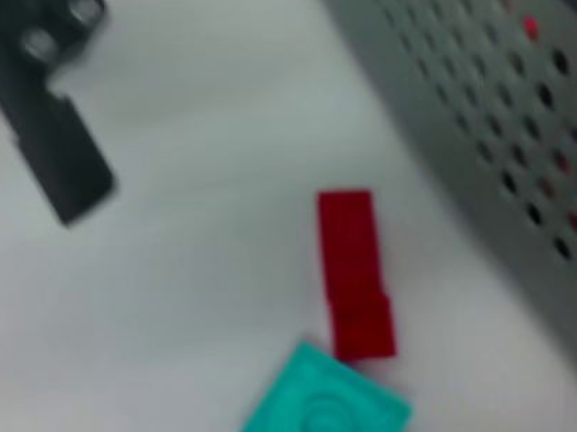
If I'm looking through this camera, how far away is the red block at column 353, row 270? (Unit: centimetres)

23

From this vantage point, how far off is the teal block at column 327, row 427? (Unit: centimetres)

21

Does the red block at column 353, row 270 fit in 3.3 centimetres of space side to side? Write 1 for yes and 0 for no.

1

